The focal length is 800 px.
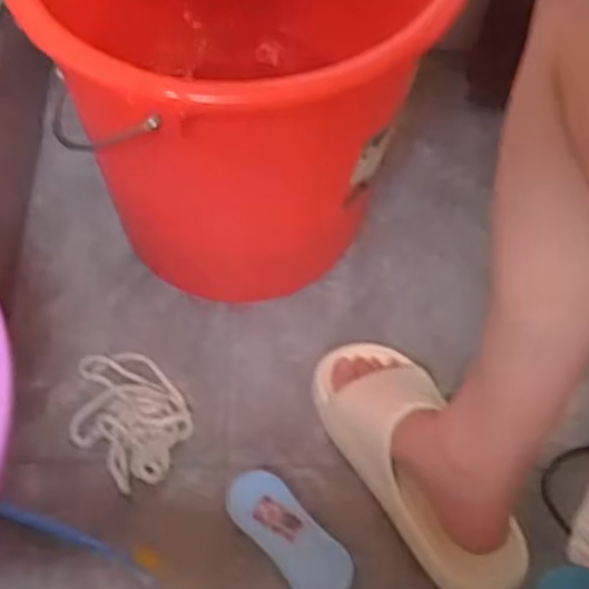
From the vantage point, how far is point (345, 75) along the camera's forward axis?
1.701 feet

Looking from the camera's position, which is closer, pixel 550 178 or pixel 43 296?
pixel 550 178

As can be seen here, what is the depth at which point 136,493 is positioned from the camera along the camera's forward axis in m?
0.729

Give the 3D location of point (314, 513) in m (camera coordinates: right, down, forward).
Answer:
(0.018, 0.198, 0.717)

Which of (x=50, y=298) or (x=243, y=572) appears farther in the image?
(x=50, y=298)

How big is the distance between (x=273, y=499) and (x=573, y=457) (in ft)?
0.940

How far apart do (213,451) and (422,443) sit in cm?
19.9

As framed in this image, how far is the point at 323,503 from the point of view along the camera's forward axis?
72.3 centimetres

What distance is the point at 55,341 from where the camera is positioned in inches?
31.00

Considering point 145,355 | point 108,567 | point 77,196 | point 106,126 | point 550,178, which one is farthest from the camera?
point 77,196

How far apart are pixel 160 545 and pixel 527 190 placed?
441mm

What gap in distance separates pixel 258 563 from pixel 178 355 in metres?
0.216

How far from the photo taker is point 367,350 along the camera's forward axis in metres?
0.790

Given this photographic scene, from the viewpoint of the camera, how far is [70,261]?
2.798 ft

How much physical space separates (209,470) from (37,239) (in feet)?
1.058

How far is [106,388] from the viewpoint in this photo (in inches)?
30.05

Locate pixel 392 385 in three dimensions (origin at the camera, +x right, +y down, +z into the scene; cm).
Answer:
(8.7, 8.2, 71.8)

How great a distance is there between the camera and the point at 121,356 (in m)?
0.784

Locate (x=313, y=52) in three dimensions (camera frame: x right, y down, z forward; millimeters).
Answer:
(20, -259, 864)

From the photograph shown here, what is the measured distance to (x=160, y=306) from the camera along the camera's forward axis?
824 millimetres

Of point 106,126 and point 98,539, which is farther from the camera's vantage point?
point 98,539

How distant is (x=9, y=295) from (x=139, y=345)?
0.483 feet

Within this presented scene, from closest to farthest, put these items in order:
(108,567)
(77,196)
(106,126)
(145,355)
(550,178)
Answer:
(550,178)
(106,126)
(108,567)
(145,355)
(77,196)
